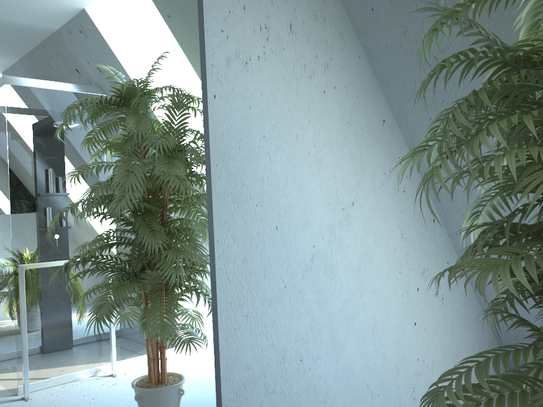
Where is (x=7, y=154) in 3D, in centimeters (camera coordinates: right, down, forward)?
(-68, -13, 133)

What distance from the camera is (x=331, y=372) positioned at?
2108 millimetres

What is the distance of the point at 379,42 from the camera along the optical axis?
7.43 ft

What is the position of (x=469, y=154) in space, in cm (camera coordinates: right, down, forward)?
(39, -10, 103)

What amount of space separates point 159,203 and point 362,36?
124cm

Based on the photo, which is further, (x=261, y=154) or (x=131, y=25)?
(x=261, y=154)

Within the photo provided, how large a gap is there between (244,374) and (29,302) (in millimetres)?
781

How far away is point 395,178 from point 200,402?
1.35 metres

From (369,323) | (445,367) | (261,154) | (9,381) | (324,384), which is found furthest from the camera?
(445,367)

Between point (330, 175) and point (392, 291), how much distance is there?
0.66 m

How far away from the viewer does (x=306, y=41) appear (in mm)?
2086

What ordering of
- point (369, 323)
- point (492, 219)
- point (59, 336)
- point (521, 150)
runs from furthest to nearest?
point (369, 323) > point (492, 219) > point (59, 336) > point (521, 150)

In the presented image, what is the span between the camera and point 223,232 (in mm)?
1769

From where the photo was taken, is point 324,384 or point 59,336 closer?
point 59,336

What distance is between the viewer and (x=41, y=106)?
1391 millimetres

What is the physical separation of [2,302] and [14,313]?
43mm

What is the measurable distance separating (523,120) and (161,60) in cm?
107

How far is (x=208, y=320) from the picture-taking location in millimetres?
1734

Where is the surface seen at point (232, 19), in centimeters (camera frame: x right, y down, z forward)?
(-14, -65, 183)

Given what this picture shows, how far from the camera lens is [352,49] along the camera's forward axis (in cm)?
228

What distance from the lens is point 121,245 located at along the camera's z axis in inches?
60.3

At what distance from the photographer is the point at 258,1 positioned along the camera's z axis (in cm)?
192

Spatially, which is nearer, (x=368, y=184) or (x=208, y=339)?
(x=208, y=339)
